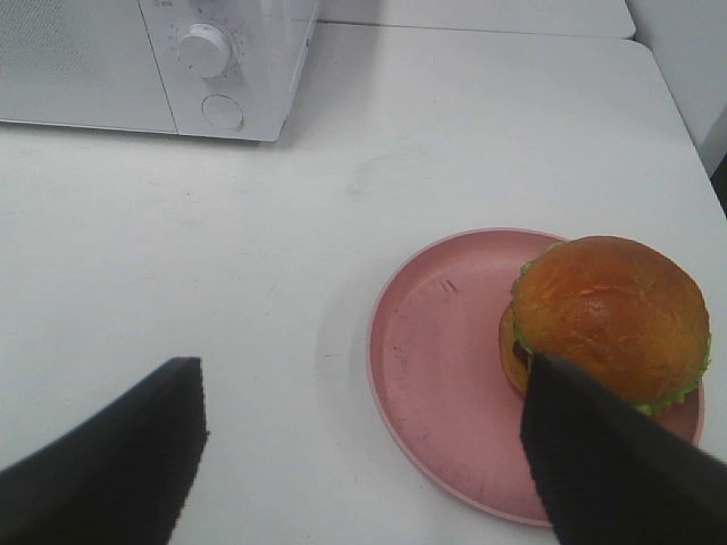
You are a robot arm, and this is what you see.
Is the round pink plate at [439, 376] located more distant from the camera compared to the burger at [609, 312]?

yep

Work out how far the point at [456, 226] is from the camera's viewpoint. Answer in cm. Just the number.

48.7

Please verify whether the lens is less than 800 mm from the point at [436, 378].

yep

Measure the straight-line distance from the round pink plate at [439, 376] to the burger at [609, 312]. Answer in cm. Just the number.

14.5

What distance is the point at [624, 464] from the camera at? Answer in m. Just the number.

0.081

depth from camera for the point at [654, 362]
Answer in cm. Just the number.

26.0

